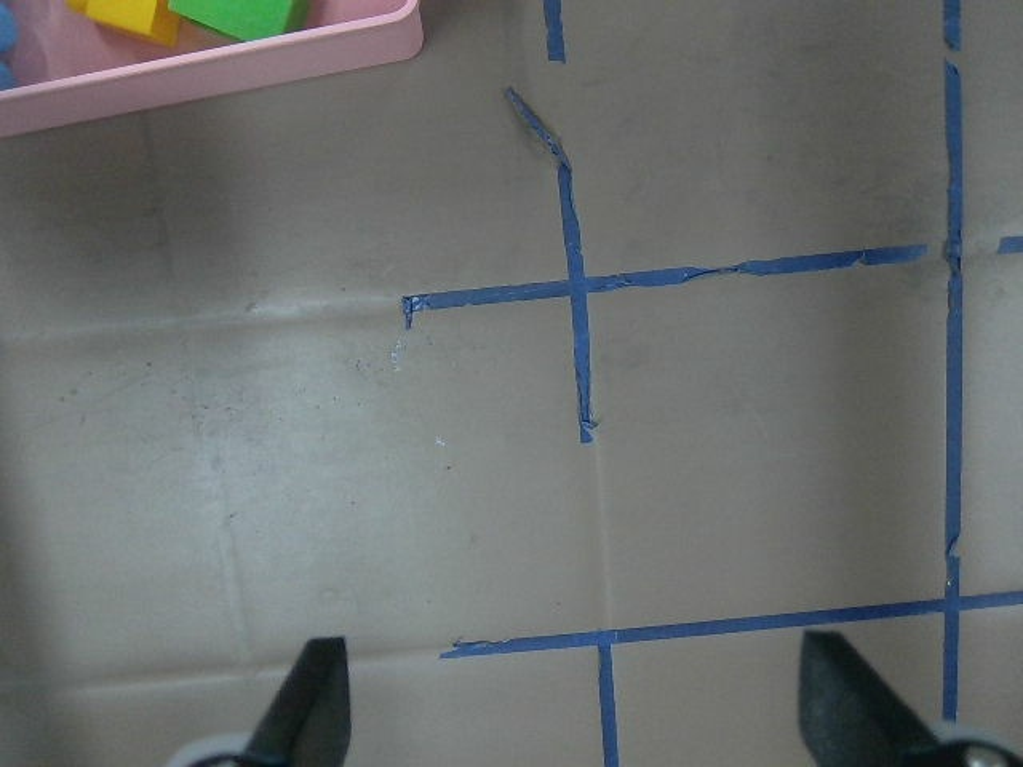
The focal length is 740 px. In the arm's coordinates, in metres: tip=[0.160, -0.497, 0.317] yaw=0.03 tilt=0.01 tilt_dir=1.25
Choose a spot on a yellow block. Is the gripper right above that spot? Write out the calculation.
Yellow block: at (144, 24)
Spot straight below the gripper: (533, 419)
Error right in the picture ≈ -0.216 m
Error up in the picture ≈ 0.237 m
Picture right, in the arm's axes = (cos(yaw), sin(yaw)) = (cos(0.03), sin(0.03)) = (1.000, 0.030)
Picture up, in the arm's axes = (-sin(yaw), cos(yaw)) = (-0.030, 1.000)
Move = error right × picture right + error up × picture up = -0.216 × (1.000, 0.030) + 0.237 × (-0.030, 1.000) = (-0.223, 0.231) m
Goal = tip + move = (0.160, -0.497) + (-0.223, 0.231) = (-0.063, -0.266) m
Length of the move = √((-0.223)² + 0.231²) = 0.321 m
Lined up (within 0.02 m)? 0.321 ≥ 0.02, so no
